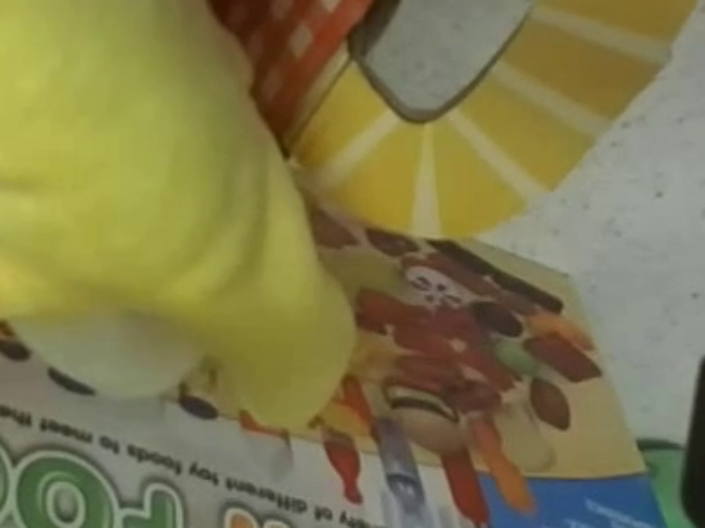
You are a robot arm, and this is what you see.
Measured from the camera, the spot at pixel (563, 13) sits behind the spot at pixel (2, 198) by 0.04m.
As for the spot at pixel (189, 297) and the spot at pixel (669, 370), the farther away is the spot at pixel (669, 370).
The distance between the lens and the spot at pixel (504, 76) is 0.23m.
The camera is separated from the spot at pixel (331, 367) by 0.23m.
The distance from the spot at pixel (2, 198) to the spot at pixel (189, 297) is 0.03m.
